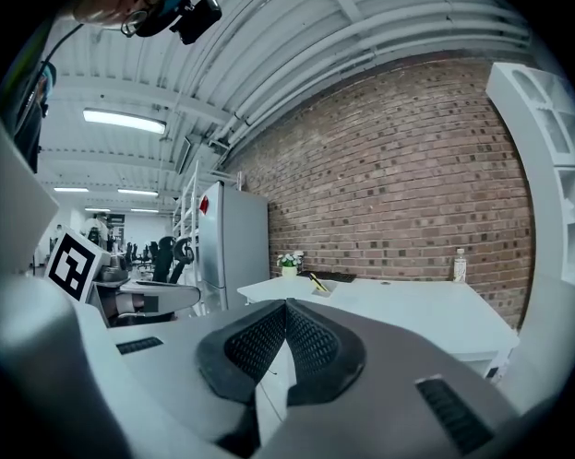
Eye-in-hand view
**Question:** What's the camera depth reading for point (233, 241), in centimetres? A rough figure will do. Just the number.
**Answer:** 108

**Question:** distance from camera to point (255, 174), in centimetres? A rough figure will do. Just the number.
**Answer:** 168

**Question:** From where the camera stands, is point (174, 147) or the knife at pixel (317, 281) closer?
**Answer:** knife at pixel (317, 281)

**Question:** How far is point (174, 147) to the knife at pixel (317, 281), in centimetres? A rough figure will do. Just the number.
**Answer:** 320

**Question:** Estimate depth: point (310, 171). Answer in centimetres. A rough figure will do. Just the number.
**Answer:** 114

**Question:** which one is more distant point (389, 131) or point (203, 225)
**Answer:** point (203, 225)

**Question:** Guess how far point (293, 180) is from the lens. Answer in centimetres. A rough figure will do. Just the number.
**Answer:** 126

